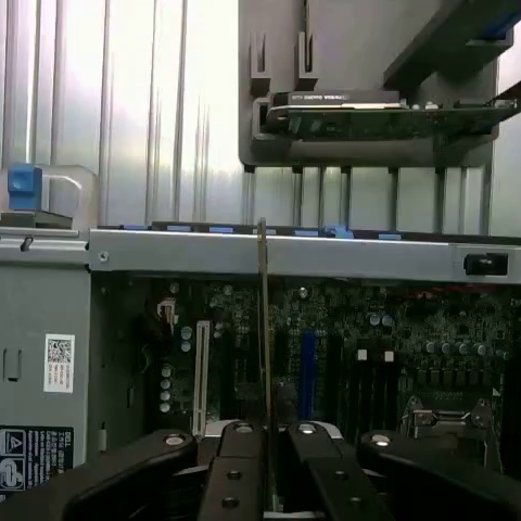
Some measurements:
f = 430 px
Estimate the blue-tabbed latch's real width, not how big it looks in the image. Use centimeters.
approx. 1.4 cm
I'm curious how long the blue-tabbed latch is. Use centimeters.
approx. 2.0 cm
If I'm looking through this camera, how far away is the blue-tabbed latch, in centimeters?
approx. 19.0 cm
